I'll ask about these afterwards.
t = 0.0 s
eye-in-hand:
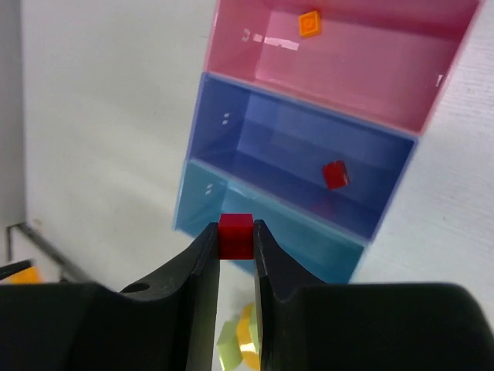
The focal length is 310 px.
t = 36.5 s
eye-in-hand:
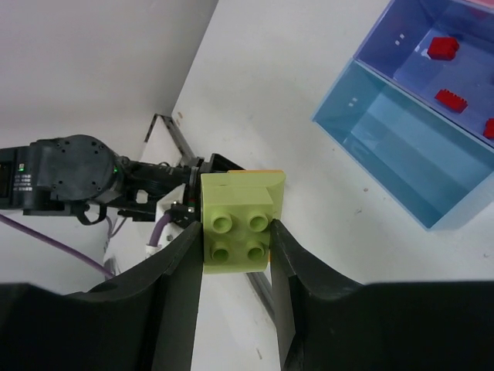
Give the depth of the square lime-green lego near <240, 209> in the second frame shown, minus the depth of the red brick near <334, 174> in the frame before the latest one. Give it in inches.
-4.9

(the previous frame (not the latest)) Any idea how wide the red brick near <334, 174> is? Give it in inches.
0.8

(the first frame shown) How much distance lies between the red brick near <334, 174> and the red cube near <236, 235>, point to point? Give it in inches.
6.2

